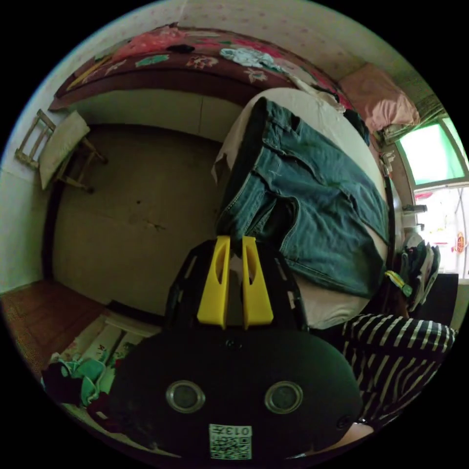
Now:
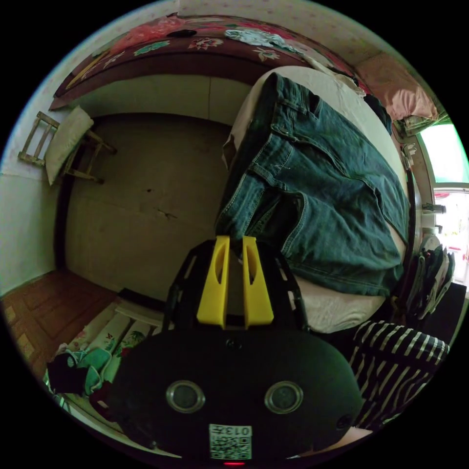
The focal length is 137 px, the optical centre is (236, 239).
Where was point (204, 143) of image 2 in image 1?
[194, 158]
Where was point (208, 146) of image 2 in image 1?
[197, 161]
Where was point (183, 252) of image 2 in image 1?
[173, 263]
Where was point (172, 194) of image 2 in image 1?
[162, 206]
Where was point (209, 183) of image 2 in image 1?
[198, 196]
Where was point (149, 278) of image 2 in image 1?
[138, 290]
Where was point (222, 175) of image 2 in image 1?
[209, 189]
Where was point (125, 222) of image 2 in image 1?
[114, 233]
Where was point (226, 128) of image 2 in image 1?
[215, 144]
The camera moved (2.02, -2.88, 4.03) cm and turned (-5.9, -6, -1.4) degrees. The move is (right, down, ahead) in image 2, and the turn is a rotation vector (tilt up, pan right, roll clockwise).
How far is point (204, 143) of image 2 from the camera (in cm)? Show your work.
In image 1: (194, 158)
Lens distortion: too large to triangulate
Depth ≈ 106.0 cm
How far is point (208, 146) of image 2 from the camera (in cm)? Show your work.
In image 1: (197, 161)
Lens distortion: too large to triangulate
Depth ≈ 107.2 cm
